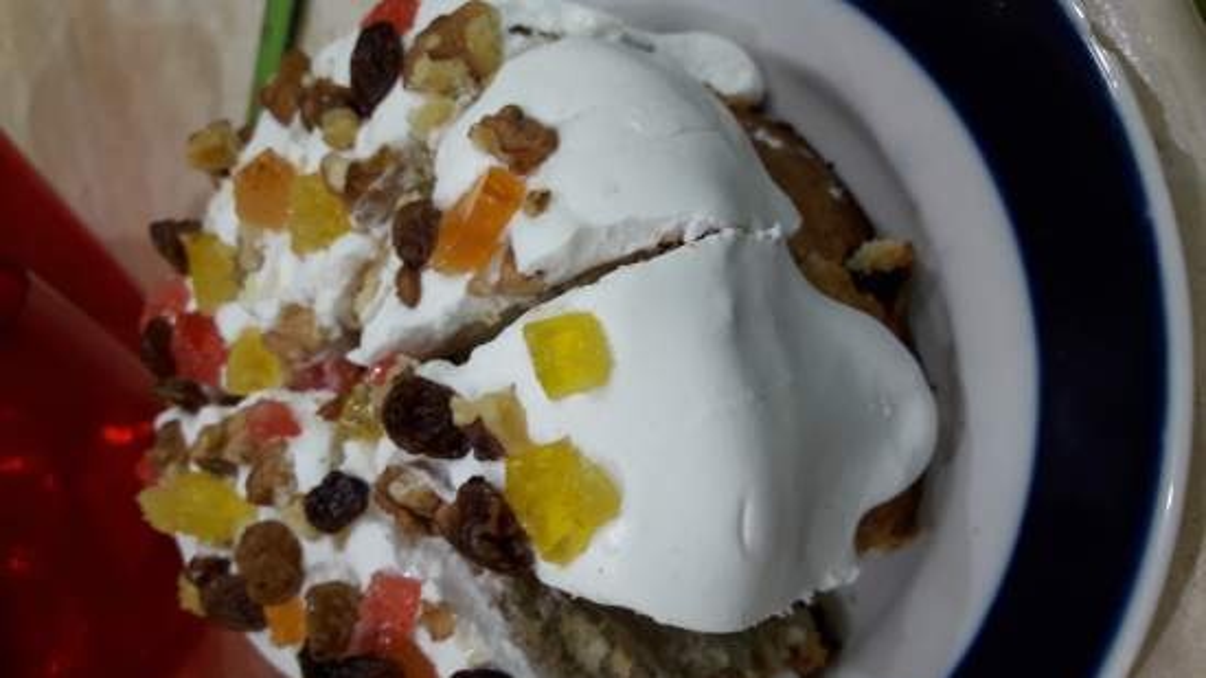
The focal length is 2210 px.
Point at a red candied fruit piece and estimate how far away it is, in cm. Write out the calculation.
Pixel: (387, 613)
Edge pixels: (369, 652), (404, 578)
Size in pixels = sqrt((404 - 369)^2 + (652 - 578)^2) = 82 px
Physical size ≈ 1.2 cm
Depth = focal length * physical size / size in pixels = 2210 * 1.2 / 82 = 32.3 cm
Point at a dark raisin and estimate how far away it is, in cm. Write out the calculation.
Pixel: (485, 529)
Edge pixels: (457, 490), (525, 569)
Size in pixels = sqrt((525 - 457)^2 + (569 - 490)^2) = 104 px
Physical size ≈ 1.4 cm
Depth = focal length * physical size / size in pixels = 2210 * 1.4 / 104 = 29.8 cm
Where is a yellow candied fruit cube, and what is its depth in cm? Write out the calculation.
Pixel: (560, 499)
Edge pixels: (527, 450), (588, 545)
Size in pixels = sqrt((588 - 527)^2 + (545 - 450)^2) = 113 px
Physical size ≈ 1.5 cm
Depth = focal length * physical size / size in pixels = 2210 * 1.5 / 113 = 29.3 cm
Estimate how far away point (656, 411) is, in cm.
28.8
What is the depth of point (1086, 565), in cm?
29.7
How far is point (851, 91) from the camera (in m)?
0.330
